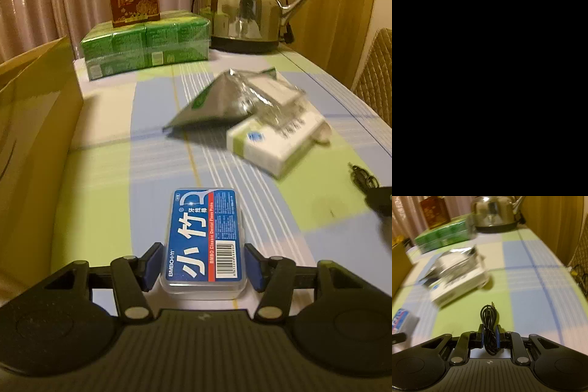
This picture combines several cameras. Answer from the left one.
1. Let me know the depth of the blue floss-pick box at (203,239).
about 155 mm
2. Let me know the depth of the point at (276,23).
about 437 mm
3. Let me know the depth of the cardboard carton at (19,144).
about 149 mm
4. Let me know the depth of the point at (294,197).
about 213 mm
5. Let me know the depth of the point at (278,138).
about 230 mm
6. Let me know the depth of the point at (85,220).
about 212 mm
